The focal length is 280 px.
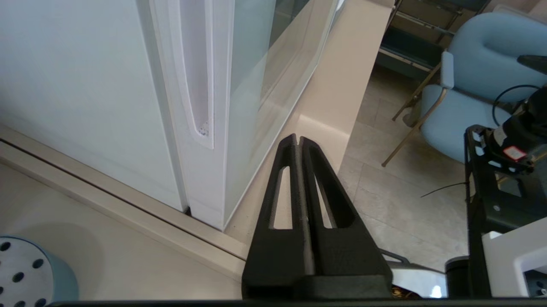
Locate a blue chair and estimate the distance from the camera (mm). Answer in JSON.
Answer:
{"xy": [483, 85], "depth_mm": 1522}

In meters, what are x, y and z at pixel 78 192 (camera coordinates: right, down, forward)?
(-0.225, 0.042, 0.316)

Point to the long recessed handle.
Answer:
[197, 77]

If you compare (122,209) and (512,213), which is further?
(512,213)

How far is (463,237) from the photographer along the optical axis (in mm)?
1542

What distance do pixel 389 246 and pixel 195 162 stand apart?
55.81 inches

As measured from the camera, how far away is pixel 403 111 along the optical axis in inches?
80.36

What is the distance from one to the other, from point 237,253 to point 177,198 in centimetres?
8.9

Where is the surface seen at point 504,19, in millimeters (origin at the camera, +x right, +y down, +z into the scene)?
(1126, -666, 1359)

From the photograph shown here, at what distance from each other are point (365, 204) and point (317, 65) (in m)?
1.136

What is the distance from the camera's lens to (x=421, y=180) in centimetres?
171.0

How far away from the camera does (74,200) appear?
33.5 cm

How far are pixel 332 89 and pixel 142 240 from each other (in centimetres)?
42.5

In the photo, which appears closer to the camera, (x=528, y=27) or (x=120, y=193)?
(x=120, y=193)

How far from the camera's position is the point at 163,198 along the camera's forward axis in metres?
0.313

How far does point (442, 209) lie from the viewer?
1.619m

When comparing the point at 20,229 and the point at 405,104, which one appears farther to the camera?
the point at 405,104

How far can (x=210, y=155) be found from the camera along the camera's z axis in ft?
0.694

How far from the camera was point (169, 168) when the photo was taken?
0.252 meters
